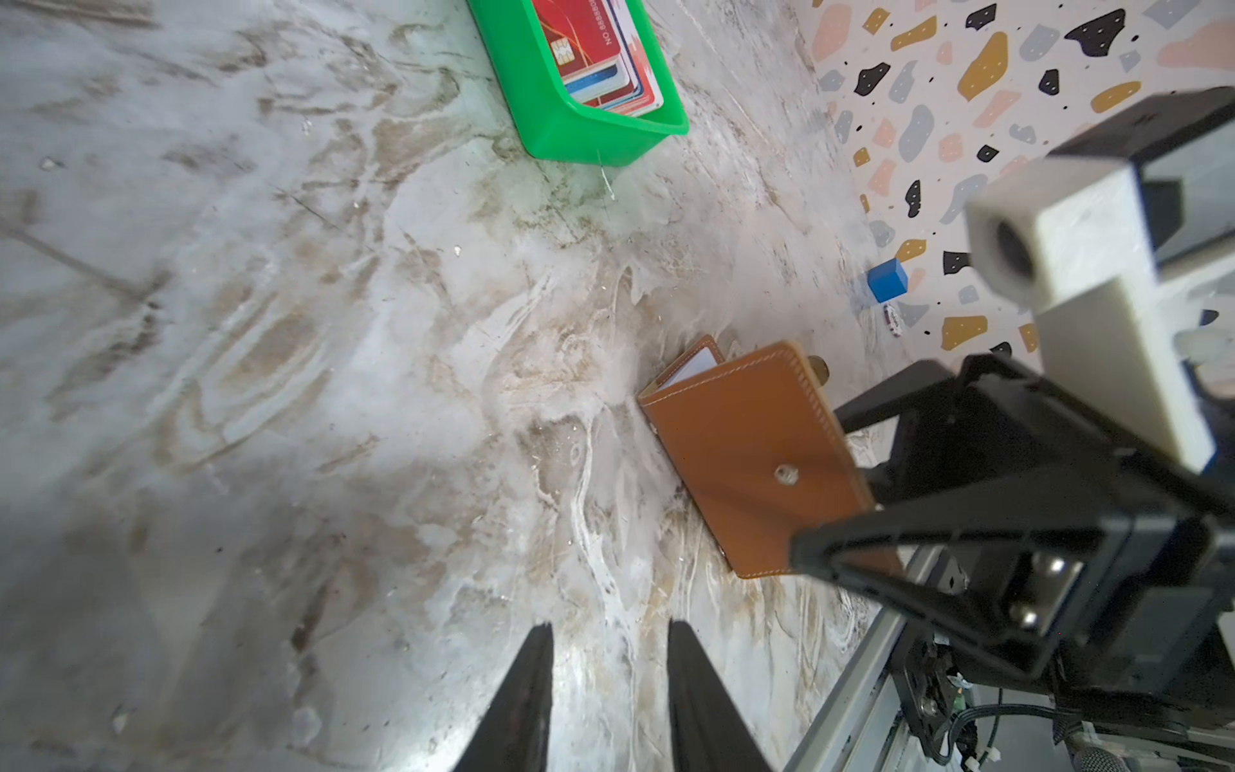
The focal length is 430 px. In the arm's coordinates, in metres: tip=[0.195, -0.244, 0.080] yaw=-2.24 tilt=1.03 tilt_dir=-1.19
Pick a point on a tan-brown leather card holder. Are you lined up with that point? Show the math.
Tan-brown leather card holder: pixel (743, 422)
Spot straight below the gripper: (477, 625)
Error right in the image: about 0.086 m
Error up in the image: about 0.070 m
Image right, in the arm's axes = (cos(yaw), sin(yaw)) = (cos(-2.24), sin(-2.24)) = (-0.620, -0.784)
Image up, in the arm's axes = (-sin(yaw), cos(yaw)) = (0.784, -0.620)
Move = error right * image right + error up * image up = 0.086 * (-0.620, -0.784) + 0.070 * (0.784, -0.620) = (0.002, -0.111) m
New position = tip + move = (0.195, -0.244) + (0.002, -0.111) = (0.197, -0.355) m
Distance to move = sqrt(0.002^2 + (-0.111)^2) = 0.111 m
Lined up (within 0.02 m)? 0.111 >= 0.02, so no
